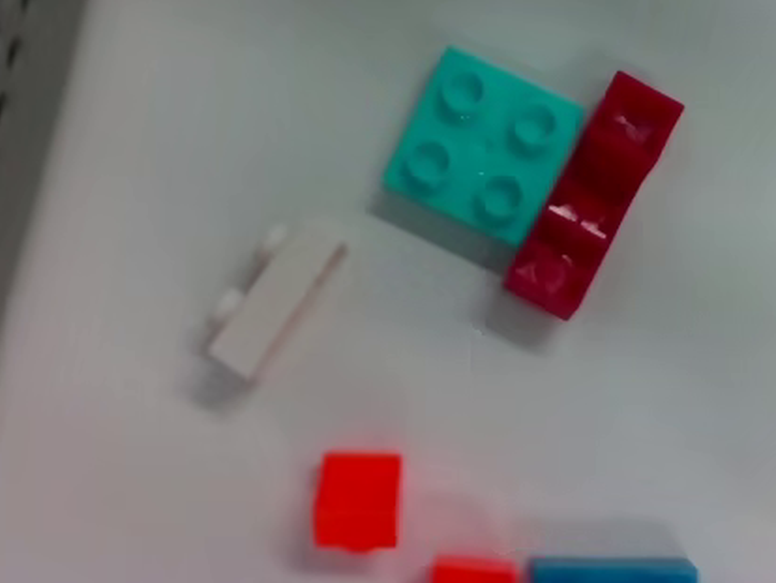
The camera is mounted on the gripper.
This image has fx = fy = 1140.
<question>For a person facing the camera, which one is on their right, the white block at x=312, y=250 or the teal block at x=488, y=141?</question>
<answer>the white block</answer>
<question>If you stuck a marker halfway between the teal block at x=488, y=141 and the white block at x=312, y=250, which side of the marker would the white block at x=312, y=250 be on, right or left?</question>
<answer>left</answer>
